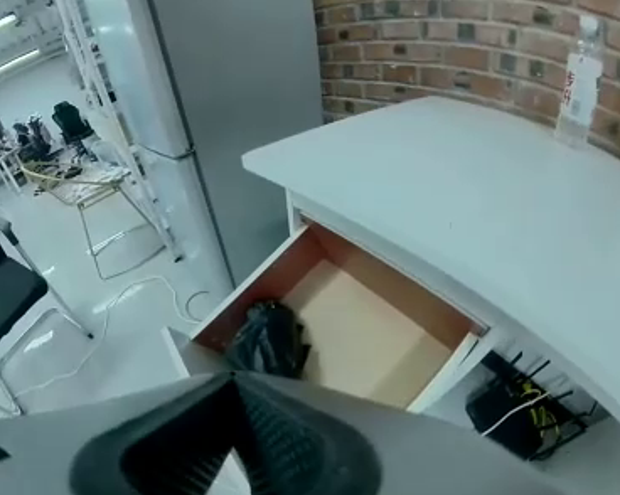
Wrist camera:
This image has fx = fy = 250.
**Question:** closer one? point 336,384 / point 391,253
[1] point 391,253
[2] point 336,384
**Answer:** 1

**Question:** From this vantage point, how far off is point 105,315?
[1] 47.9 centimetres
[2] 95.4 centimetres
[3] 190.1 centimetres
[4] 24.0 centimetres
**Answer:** 2

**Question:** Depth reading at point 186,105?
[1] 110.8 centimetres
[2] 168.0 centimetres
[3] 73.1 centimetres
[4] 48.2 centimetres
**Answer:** 4

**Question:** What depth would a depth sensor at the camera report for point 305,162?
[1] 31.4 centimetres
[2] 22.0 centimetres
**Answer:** 1

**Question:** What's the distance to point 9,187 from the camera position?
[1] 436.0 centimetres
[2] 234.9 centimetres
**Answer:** 2

